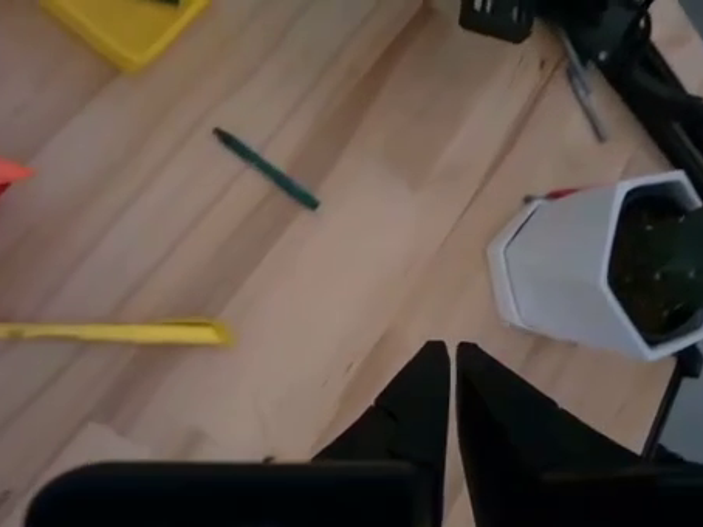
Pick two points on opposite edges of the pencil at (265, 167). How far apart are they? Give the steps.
Physical size ≈ 8.8 cm
Edges: (214, 129), (317, 206)
Size in the image = √((317 - 214)² + (206 - 129)²) = 129 px
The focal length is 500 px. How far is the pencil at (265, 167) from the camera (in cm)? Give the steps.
Distance from the camera = focal length × physical size / size in the image = 500 × 8.8 / 129 = 34.1 cm
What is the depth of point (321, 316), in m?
0.38
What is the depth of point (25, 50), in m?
0.30
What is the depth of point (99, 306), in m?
0.31
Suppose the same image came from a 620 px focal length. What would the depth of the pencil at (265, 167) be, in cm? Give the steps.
Distance from the camera = focal length × physical size / size in the image = 620 × 8.8 / 129 = 42.3 cm
